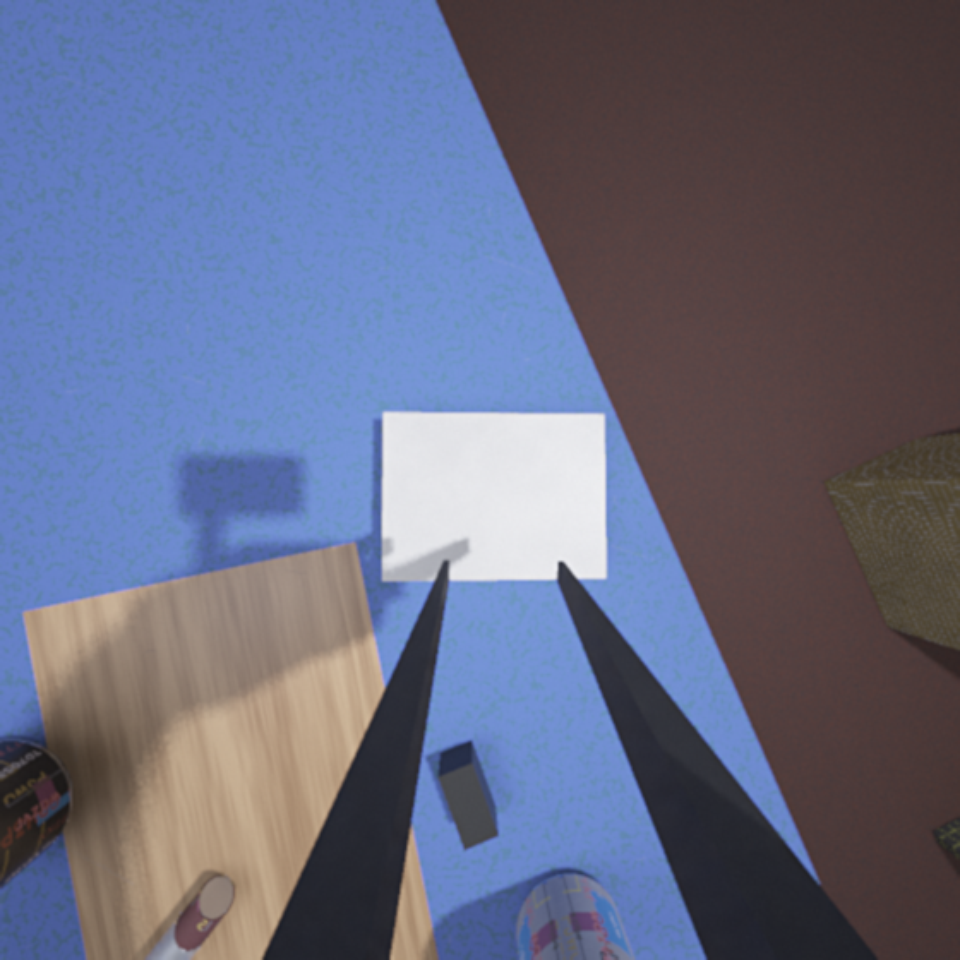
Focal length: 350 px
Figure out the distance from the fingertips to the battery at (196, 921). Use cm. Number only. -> 27.8
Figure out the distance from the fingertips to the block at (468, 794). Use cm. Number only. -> 16.7
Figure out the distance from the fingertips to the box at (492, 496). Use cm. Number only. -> 7.4
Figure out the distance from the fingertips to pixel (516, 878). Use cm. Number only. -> 24.0
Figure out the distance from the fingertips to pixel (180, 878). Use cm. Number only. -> 29.8
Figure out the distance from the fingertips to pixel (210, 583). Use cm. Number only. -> 20.1
